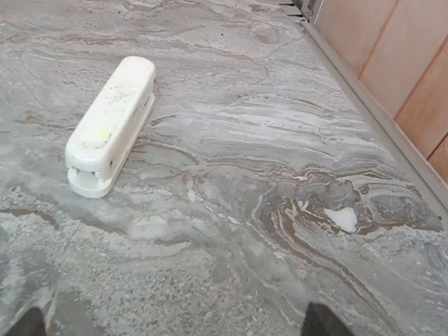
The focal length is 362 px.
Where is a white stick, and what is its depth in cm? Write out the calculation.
Pixel: (111, 125)
Endpoints: (76, 193), (144, 57)
Apparent size = sqrt((144 - 76)^2 + (193 - 57)^2) = 152 px
Physical size ≈ 10.6 cm
Depth = focal length * physical size / apparent size = 362 * 10.6 / 152 = 25.2 cm
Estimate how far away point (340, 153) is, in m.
0.292
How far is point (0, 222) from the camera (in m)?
0.222
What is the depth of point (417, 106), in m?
0.383
